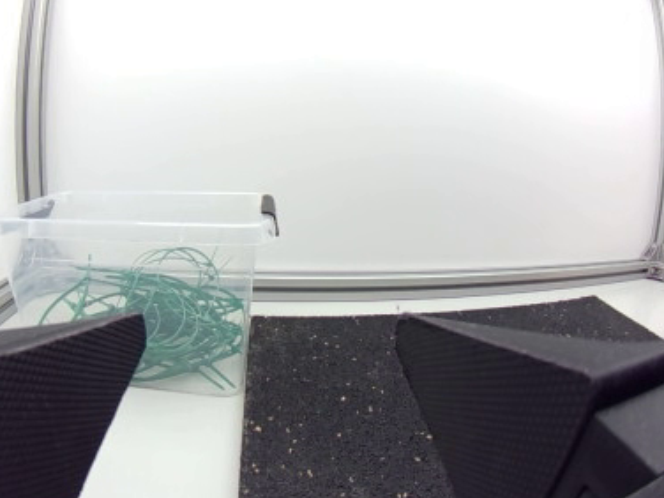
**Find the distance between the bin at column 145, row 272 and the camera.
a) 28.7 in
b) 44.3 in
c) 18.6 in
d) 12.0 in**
d

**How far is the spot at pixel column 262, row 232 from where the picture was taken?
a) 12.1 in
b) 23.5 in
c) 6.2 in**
a

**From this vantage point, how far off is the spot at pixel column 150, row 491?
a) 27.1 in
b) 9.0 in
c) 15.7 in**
b

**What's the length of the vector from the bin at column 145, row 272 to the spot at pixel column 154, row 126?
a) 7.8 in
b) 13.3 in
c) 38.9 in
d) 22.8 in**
b

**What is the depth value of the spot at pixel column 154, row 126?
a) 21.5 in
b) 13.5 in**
a

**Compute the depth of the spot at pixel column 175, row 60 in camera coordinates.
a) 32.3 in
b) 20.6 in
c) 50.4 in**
b

